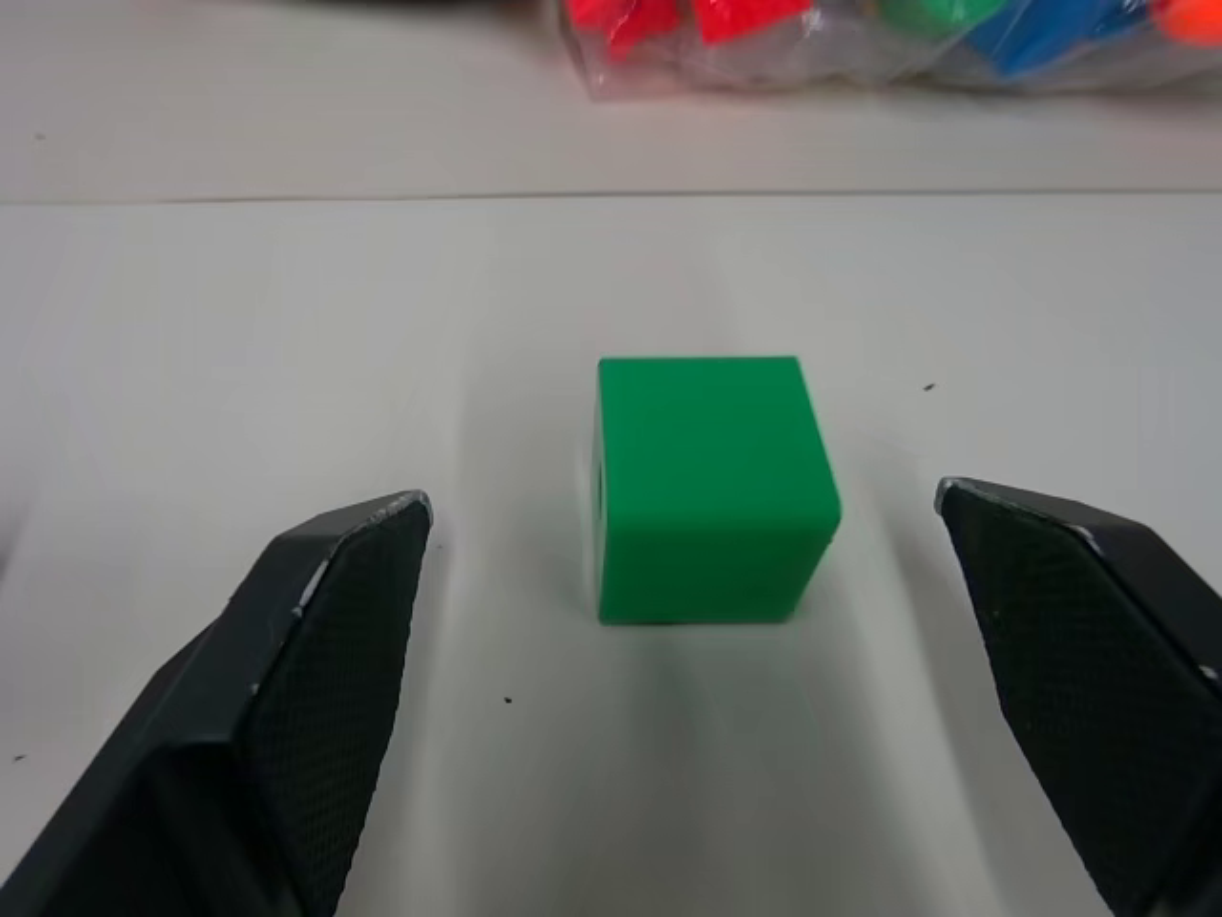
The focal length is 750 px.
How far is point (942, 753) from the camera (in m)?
0.10
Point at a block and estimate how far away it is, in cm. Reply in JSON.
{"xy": [715, 488], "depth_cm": 9.1}
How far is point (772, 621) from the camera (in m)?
0.11
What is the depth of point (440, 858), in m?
0.09
